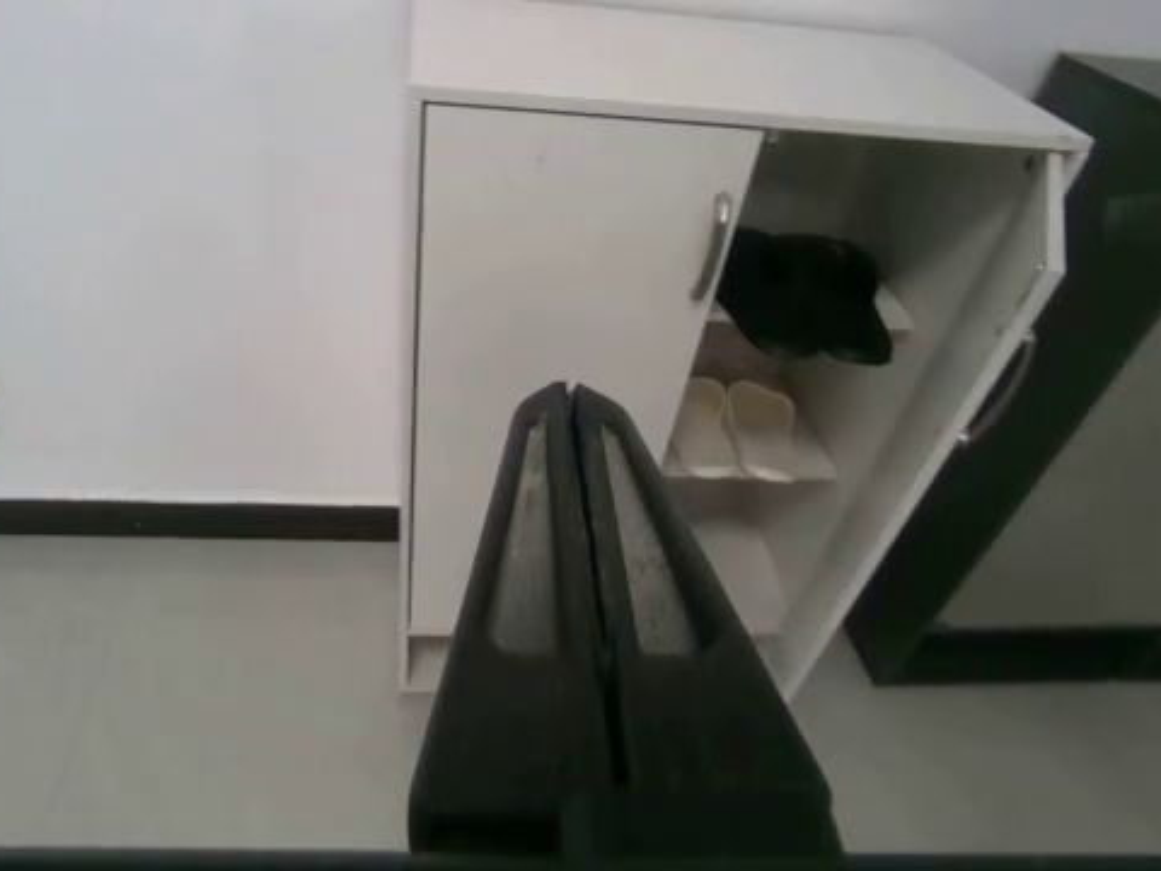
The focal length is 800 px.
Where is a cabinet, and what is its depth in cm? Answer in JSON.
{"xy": [572, 269], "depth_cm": 60.8}
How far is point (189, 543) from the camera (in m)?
1.15
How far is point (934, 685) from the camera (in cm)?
111.0
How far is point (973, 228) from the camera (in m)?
0.68
